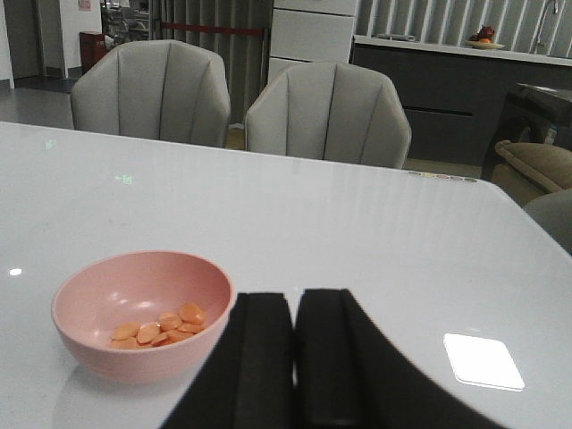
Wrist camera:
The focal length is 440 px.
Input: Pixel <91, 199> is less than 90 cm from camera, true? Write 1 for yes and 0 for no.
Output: 1
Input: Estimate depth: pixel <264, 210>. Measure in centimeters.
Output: 65.6 cm
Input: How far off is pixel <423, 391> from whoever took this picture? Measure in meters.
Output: 0.073 m
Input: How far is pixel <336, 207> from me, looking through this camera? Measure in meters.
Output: 0.693 m
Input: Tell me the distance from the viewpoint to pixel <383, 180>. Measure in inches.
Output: 32.9 in
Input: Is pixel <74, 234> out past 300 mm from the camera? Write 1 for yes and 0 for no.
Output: 1
